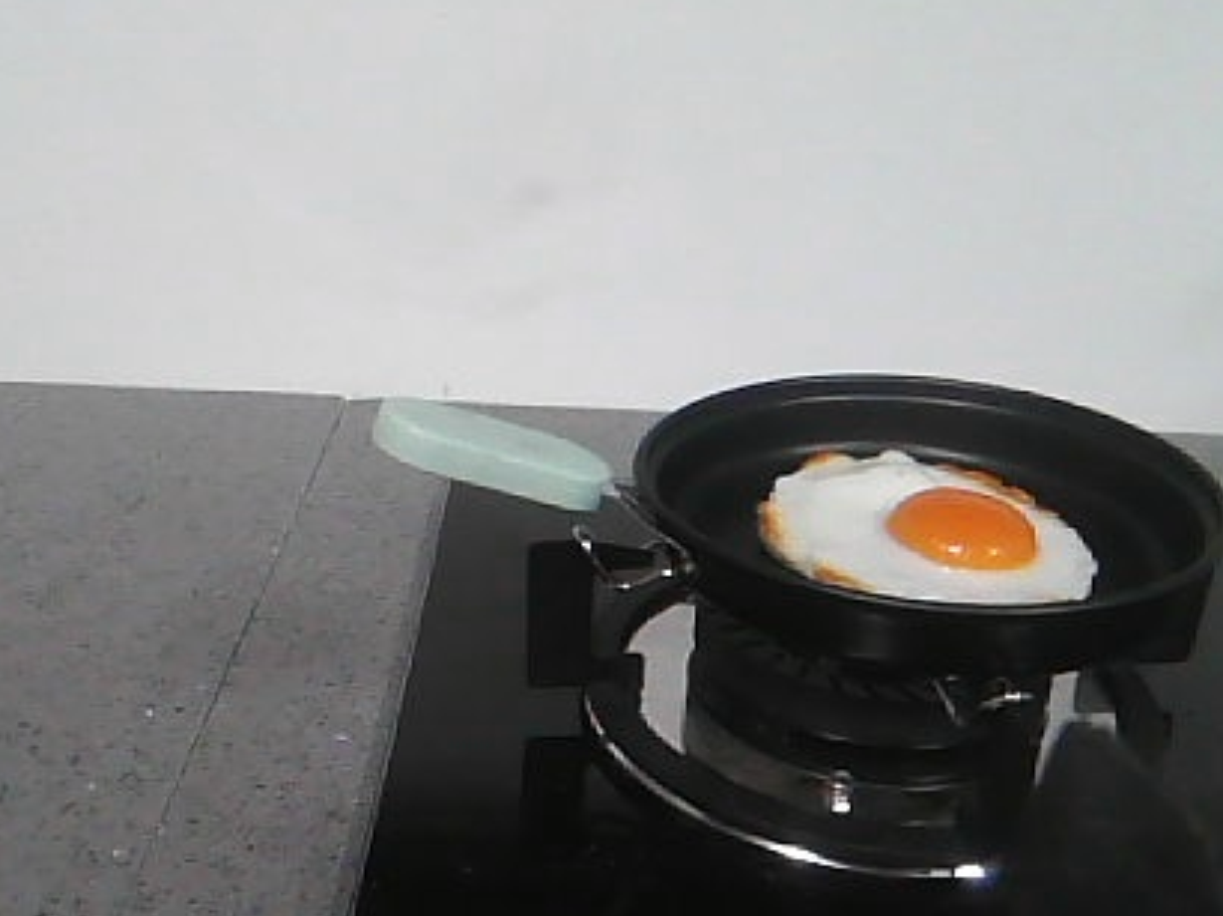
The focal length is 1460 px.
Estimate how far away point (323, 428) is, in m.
0.687
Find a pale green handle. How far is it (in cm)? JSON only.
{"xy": [439, 440], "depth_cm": 36.8}
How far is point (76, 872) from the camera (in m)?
0.396
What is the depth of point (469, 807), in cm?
42.0
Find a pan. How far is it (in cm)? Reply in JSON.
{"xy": [1149, 508], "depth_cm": 44.0}
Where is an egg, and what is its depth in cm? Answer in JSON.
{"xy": [890, 523], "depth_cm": 42.7}
